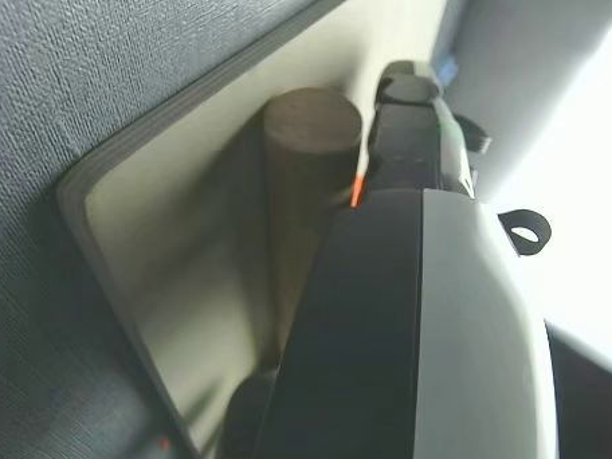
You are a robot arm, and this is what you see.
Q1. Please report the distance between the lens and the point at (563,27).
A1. Approximately 29.5 cm

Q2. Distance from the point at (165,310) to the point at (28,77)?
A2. Approximately 7.2 cm

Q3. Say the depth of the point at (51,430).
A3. Approximately 11.5 cm

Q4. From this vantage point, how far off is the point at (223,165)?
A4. Approximately 12.2 cm

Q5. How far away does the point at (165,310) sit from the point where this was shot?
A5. Approximately 12.7 cm

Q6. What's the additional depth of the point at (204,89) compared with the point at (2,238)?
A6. Approximately 2.5 cm

